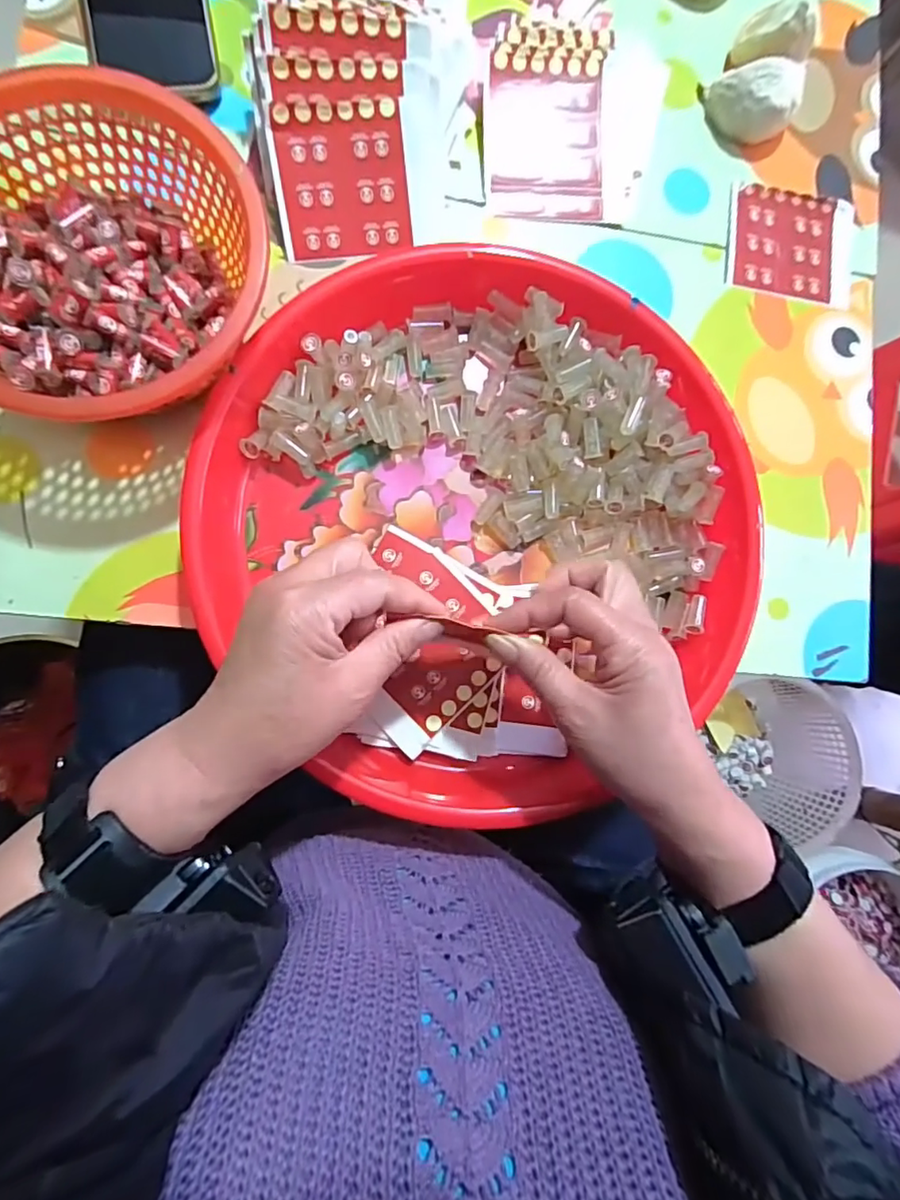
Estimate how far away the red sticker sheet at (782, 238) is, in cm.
40.4
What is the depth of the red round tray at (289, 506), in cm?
33.4
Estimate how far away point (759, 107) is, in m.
0.376
